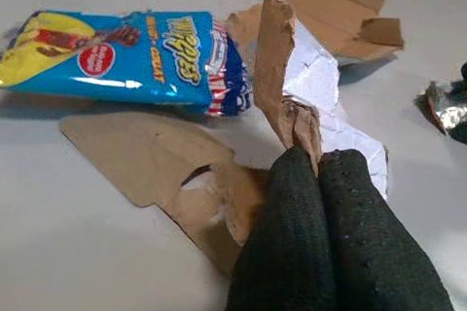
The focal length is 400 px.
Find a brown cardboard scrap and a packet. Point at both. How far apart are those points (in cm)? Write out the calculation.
Brown cardboard scrap: pixel (147, 153), depth ≈ 20.7 cm
Packet: pixel (151, 57), depth ≈ 22.4 cm
Difference across the image ≈ 5.4 cm
Depth difference = 22.4 − 20.7 = 1.7 cm
Distance = √(difference across the image² + depth difference²) = √(5.4² + 1.7²) = 5.7 cm
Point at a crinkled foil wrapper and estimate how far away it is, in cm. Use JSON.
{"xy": [456, 102], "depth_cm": 28.4}
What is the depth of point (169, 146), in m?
0.213
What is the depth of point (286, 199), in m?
0.071
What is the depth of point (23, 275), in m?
0.148
